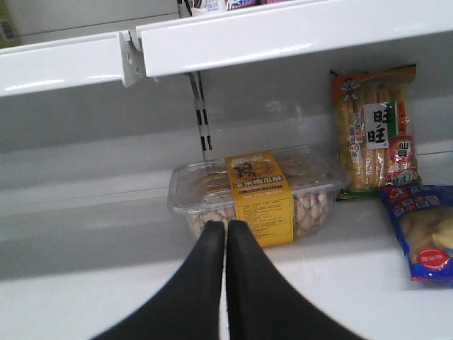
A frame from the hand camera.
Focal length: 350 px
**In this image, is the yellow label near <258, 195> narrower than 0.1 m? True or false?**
true

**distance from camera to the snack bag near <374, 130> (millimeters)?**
approx. 540 mm

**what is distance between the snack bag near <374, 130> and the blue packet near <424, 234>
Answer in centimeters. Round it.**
approx. 19 cm

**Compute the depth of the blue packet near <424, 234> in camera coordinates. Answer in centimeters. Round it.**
approx. 40 cm

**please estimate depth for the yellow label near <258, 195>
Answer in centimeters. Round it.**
approx. 43 cm

